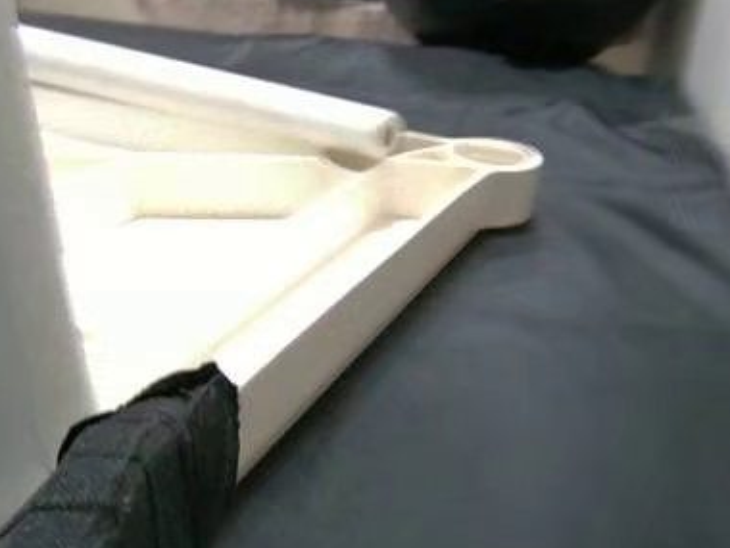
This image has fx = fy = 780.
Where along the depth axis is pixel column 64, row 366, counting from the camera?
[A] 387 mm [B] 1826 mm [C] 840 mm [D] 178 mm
[D]
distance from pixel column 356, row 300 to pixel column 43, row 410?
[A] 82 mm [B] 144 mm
[B]
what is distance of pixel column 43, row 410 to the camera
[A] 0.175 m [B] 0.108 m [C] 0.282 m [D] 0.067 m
[A]
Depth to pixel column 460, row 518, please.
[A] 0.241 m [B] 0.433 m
[A]
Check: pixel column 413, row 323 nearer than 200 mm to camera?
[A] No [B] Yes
[A]
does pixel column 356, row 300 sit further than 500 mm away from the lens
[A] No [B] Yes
[A]
